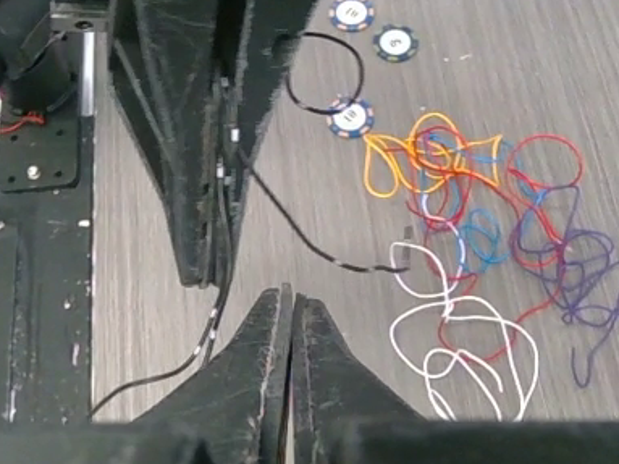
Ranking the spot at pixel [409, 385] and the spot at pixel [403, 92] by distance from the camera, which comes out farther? The spot at pixel [403, 92].
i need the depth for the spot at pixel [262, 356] 0.106 m.
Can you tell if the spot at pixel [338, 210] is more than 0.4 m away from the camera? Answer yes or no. Yes.
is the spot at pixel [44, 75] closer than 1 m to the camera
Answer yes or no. Yes.
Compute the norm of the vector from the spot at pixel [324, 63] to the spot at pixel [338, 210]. 0.145 m.
